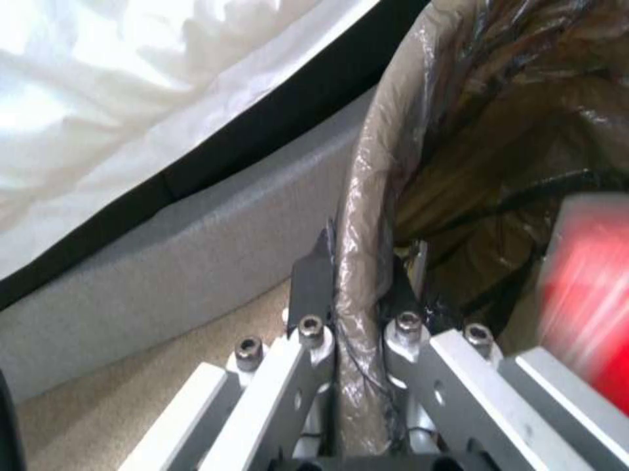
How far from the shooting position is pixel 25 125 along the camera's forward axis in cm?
23.5

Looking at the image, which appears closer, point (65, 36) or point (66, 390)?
point (65, 36)

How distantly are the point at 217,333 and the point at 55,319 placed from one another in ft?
0.71

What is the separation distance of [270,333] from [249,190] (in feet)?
0.63

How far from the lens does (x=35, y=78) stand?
227 millimetres

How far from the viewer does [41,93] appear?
23.2 cm

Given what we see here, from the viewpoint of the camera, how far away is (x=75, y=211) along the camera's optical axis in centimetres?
29.3

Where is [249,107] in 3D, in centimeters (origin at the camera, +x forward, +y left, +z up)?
(36.7, 7.4, 11.3)

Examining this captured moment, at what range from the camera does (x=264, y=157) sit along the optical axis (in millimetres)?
441

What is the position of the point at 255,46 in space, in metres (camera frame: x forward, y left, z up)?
(0.303, 0.056, 0.137)

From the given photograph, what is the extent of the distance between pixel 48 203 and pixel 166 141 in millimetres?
104

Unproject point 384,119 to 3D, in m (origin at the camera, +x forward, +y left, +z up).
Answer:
(0.121, -0.026, 0.034)

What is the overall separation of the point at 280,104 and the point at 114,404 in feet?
1.39

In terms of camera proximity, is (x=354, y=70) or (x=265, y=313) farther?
(x=265, y=313)

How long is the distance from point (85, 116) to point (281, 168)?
23.2 cm

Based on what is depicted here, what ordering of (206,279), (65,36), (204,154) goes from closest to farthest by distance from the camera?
1. (65,36)
2. (204,154)
3. (206,279)

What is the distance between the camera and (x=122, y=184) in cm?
30.6

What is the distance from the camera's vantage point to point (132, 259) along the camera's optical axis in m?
0.40

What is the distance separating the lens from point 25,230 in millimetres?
273

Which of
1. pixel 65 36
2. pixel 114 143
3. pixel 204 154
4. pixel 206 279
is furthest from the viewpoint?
pixel 206 279

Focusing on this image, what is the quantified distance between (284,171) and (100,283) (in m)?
0.26

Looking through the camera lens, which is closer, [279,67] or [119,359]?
[279,67]

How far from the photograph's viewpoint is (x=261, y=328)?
0.53 meters
